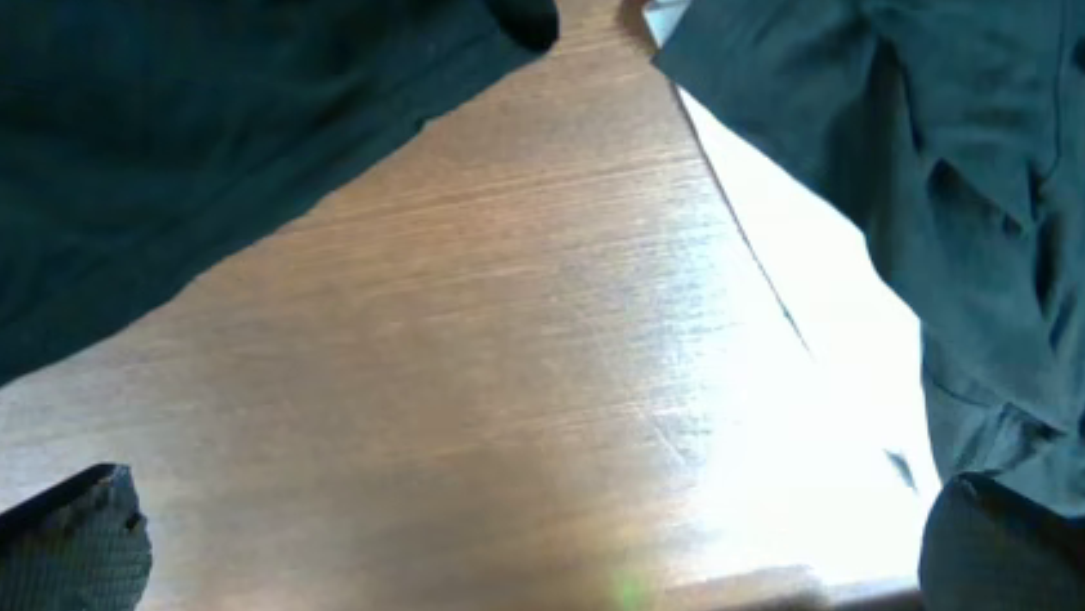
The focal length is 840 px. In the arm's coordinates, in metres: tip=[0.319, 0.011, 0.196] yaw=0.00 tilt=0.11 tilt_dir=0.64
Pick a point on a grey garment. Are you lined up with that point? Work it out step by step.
Grey garment: pixel (1024, 24)
Where the gripper would land: (484, 95)
Error right in the image ≈ 0.159 m
Error up in the image ≈ 0.031 m
Image right, in the arm's axes = (cos(yaw), sin(yaw)) = (cos(0.00), sin(0.00)) = (1.000, 0.000)
Image up, in the arm's axes = (-sin(yaw), cos(yaw)) = (0.000, 1.000)
Move = error right × image right + error up × image up = 0.159 × (1.000, 0.000) + 0.031 × (0.000, 1.000) = (0.159, 0.031) m
New position = tip + move = (0.319, 0.011) + (0.159, 0.031) = (0.478, 0.042) m
Distance to move = √(0.159² + 0.031²) = 0.162 m
Lined up (within 0.02 m)? 0.162 ≥ 0.02, so no
